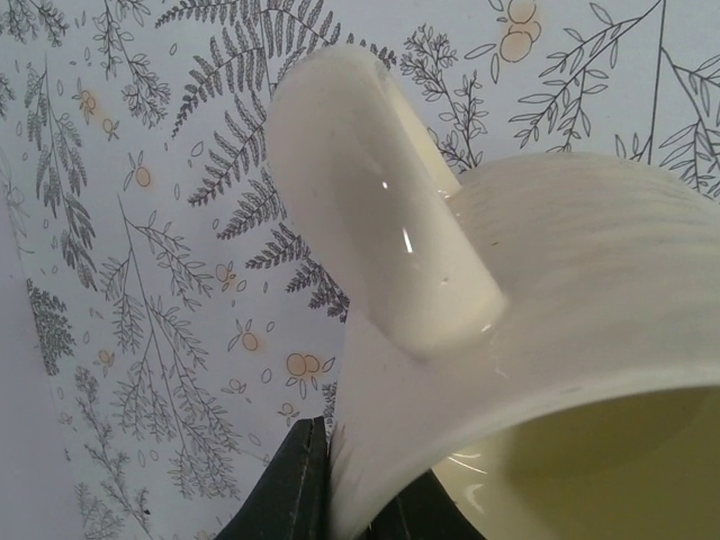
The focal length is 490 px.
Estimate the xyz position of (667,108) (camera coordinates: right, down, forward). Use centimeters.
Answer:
(9.0, -4.7, 14.5)

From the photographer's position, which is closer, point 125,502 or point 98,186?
point 98,186

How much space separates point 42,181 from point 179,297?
0.307ft

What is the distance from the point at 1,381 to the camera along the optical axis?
10.05 inches

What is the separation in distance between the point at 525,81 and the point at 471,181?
1.38 inches

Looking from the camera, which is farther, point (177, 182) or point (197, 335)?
point (197, 335)

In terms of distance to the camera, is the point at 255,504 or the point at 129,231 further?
the point at 129,231

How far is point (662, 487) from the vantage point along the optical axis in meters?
0.13

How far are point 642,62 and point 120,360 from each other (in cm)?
26.0

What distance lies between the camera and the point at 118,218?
0.23 metres

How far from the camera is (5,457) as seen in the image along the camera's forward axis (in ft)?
0.85

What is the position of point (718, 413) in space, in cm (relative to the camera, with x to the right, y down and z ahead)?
(9.1, 3.6, 12.7)

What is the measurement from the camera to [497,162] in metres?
0.16

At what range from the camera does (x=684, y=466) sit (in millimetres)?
131

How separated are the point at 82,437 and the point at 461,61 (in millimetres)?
289

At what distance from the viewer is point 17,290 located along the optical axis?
25.9cm

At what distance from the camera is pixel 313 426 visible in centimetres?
8.6
